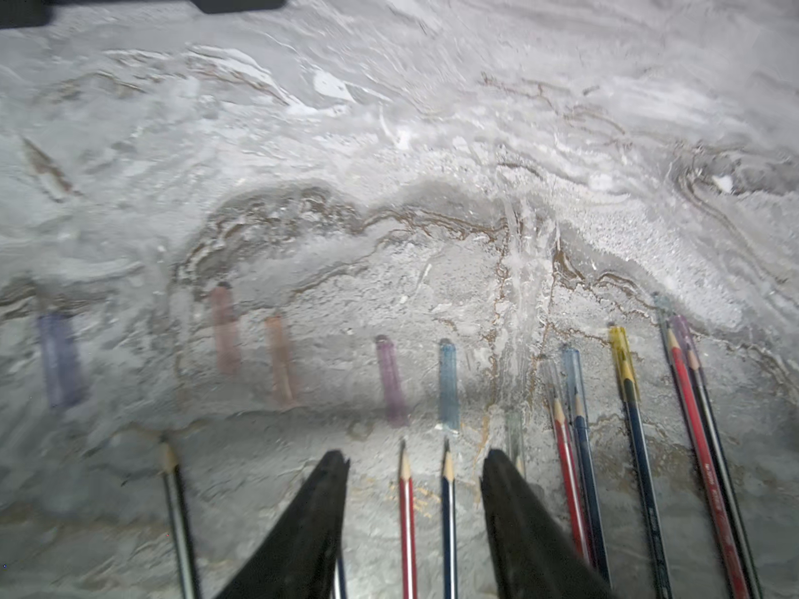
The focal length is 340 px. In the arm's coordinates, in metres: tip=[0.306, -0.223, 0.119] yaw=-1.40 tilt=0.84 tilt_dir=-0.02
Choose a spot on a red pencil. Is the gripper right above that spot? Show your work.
Red pencil: at (715, 497)
Where the gripper would land: (379, 445)
Error right in the image ≈ 0.211 m
Error up in the image ≈ -0.031 m
Image right, in the arm's axes = (cos(yaw), sin(yaw)) = (cos(-1.40), sin(-1.40)) = (0.170, -0.985)
Image up, in the arm's axes = (-sin(yaw), cos(yaw)) = (0.985, 0.170)
Move = error right * image right + error up * image up = 0.211 * (0.170, -0.985) + (-0.031) * (0.985, 0.170) = (0.005, -0.213) m
Target = tip + move = (0.306, -0.223) + (0.005, -0.213) = (0.311, -0.436) m
Length of the move = sqrt(0.005^2 + (-0.213)^2) = 0.213 m
Lined up (within 0.02 m)? 0.213 >= 0.02, so no
